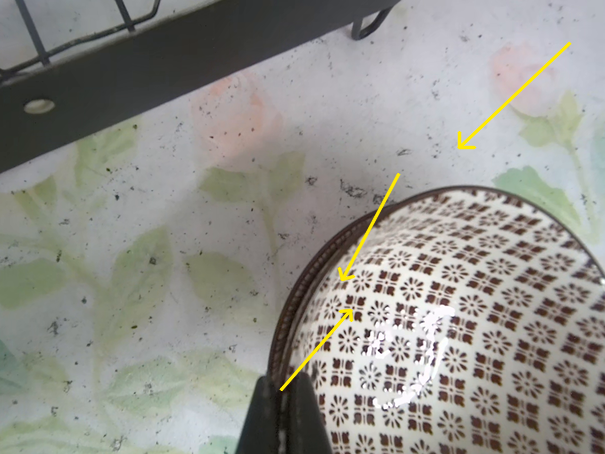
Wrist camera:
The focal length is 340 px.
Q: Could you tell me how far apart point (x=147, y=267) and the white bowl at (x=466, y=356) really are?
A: Approximately 0.147 m.
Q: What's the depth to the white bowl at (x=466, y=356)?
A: Maybe 0.152 m.
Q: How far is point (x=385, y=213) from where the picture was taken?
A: It's about 0.107 m away.
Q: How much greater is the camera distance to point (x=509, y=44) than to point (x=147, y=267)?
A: Around 0.028 m deeper.
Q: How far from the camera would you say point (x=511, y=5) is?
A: 0.190 m.
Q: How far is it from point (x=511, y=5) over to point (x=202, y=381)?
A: approx 0.249 m
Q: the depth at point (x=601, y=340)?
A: Estimated at 0.125 m.
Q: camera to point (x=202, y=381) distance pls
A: The depth is 0.166 m.
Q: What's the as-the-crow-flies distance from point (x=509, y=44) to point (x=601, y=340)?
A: Just about 0.146 m.
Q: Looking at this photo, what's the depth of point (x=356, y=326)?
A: It's roughly 0.150 m from the lens.
